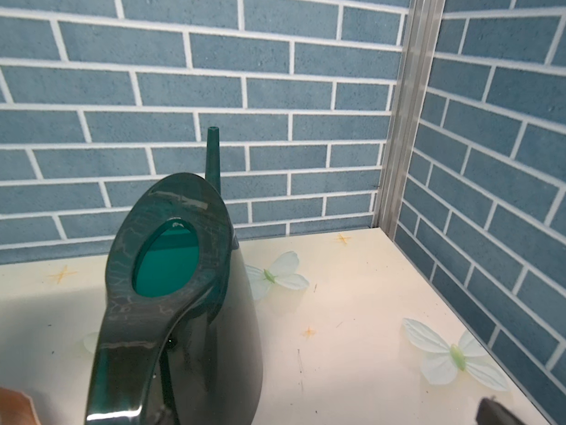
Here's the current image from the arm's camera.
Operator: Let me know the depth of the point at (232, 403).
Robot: 8.8 in
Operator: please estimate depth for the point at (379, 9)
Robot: 17.0 in
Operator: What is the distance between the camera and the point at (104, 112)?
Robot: 16.0 in
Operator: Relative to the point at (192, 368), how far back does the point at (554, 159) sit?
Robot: 3.5 in
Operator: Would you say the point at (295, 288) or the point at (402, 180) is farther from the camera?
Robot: the point at (402, 180)
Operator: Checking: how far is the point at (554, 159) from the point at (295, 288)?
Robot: 12.0 in
